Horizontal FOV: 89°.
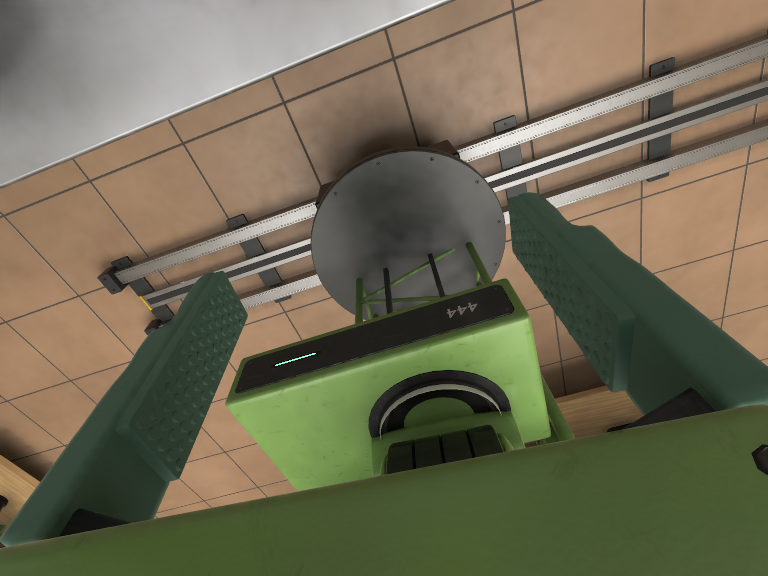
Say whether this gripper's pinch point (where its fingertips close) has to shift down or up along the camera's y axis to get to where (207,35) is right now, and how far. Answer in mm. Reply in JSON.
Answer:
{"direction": "up", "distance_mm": 141}

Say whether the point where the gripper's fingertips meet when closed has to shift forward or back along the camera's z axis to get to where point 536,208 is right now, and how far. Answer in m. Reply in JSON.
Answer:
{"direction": "back", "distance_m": 0.024}

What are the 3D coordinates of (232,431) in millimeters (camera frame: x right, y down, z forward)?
(-664, 629, 1719)

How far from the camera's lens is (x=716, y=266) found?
4.481 feet

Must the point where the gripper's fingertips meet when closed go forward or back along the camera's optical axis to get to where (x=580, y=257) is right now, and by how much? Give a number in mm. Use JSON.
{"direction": "back", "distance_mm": 50}

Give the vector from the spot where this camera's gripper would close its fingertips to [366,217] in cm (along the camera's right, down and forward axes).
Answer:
(-3.6, -15.9, 79.2)

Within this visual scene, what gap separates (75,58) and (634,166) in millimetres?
1303

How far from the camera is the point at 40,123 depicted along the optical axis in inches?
10.08

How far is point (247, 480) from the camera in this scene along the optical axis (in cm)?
191.7

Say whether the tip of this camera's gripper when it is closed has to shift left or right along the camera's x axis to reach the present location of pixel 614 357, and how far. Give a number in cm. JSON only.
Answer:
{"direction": "right", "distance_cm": 5.4}

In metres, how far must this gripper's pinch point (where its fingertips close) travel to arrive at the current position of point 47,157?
0.267

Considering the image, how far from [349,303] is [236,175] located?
496 mm

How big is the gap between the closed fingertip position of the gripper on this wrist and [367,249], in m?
0.843

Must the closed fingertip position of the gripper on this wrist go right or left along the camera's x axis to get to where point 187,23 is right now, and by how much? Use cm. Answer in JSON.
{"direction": "left", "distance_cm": 11.0}

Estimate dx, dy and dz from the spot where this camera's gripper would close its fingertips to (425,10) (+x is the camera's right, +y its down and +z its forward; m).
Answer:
(0.030, -0.155, 0.087)

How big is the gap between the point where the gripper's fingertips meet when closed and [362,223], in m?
0.814

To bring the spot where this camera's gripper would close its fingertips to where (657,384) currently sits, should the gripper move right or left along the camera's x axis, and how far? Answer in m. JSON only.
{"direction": "right", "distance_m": 0.057}

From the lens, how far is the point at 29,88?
0.245 m

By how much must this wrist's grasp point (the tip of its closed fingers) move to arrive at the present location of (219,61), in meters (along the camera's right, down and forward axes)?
(-0.096, -0.130, 0.096)

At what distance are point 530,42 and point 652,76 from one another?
1.126ft
